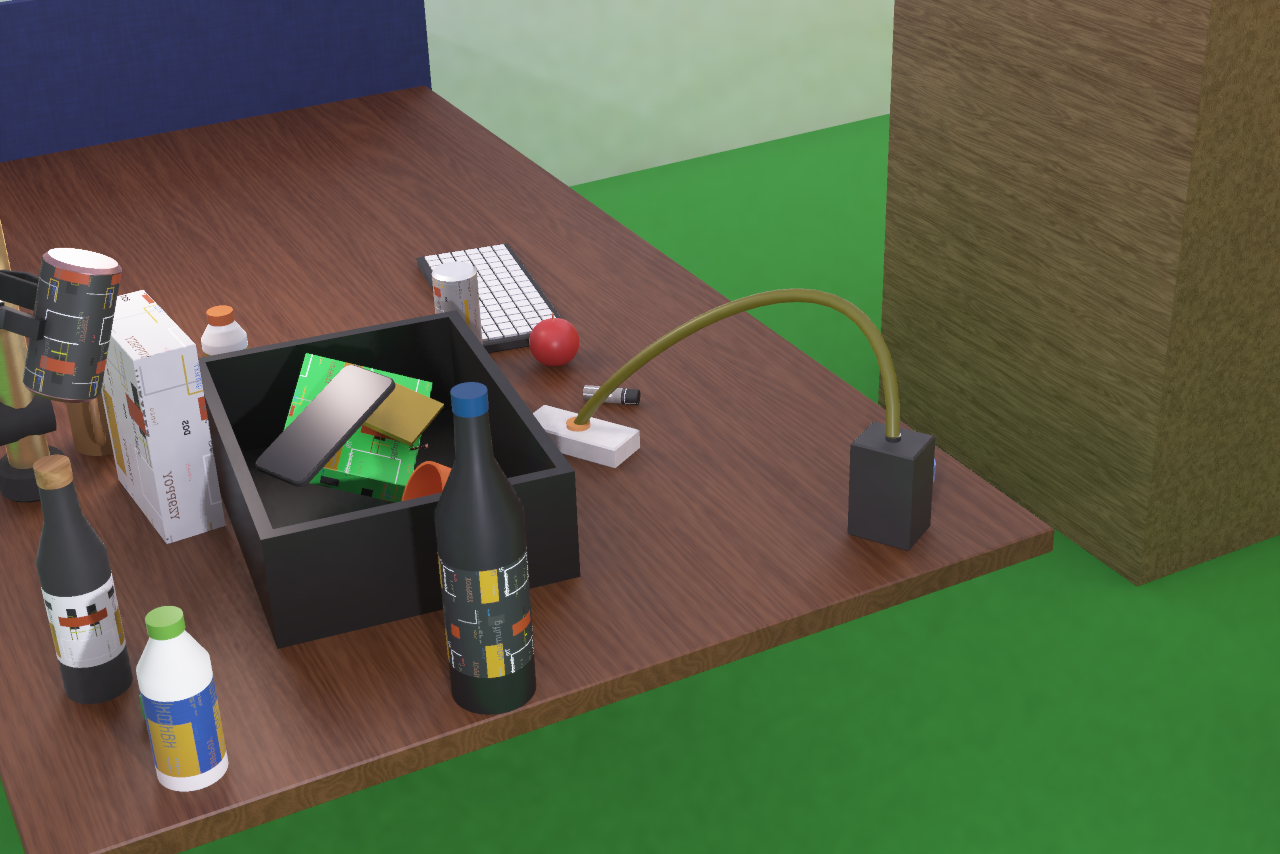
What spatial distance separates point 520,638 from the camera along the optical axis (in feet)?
5.04

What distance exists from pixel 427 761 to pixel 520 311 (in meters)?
0.84

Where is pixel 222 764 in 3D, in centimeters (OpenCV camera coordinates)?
(-35.1, 28.4, 149.4)

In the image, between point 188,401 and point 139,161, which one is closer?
point 188,401

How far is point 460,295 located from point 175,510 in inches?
17.44

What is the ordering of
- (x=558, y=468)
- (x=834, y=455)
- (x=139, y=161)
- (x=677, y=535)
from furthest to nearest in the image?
(x=139, y=161)
(x=834, y=455)
(x=677, y=535)
(x=558, y=468)

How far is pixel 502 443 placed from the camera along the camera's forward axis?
188.3 centimetres

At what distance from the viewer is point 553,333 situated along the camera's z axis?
6.959 ft

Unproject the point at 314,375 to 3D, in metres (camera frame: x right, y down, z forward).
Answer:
(-0.343, -0.054, 1.873)

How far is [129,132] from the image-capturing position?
2.93 metres

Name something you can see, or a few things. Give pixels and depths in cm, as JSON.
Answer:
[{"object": "phone", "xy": [325, 425], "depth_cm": 179.2}, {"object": "battery", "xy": [616, 397], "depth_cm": 205.4}]

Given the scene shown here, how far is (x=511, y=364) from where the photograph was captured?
2163 millimetres

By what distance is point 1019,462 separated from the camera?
3148 mm

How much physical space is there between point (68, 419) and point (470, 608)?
78.4cm

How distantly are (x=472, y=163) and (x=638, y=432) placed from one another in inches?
37.96

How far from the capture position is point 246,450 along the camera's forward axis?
6.511 ft

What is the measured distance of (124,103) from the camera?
9.533 ft

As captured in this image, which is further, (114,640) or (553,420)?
(553,420)
